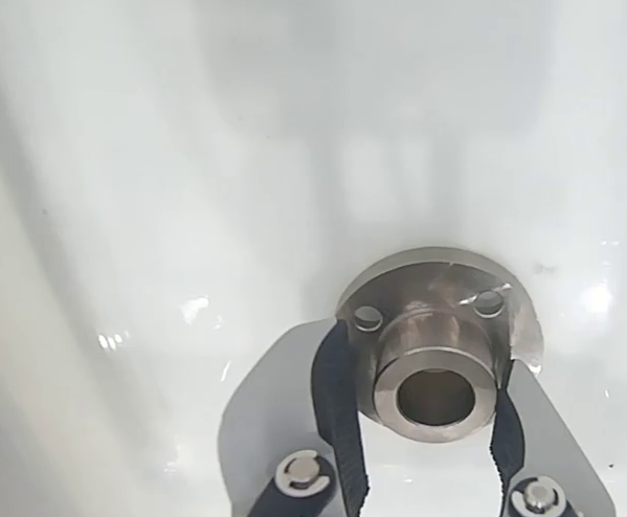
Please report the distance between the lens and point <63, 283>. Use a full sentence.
Point <63, 283> appears at a camera distance of 143 millimeters.
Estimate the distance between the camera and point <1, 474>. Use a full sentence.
The picture puts point <1, 474> at a depth of 159 millimeters.
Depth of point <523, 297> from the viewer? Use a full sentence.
The z-distance from the camera to point <523, 297> is 119 millimeters.
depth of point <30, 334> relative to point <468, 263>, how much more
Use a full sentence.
The additional distance from the camera to point <30, 334>, beyond point <468, 263>, is 33 millimeters.
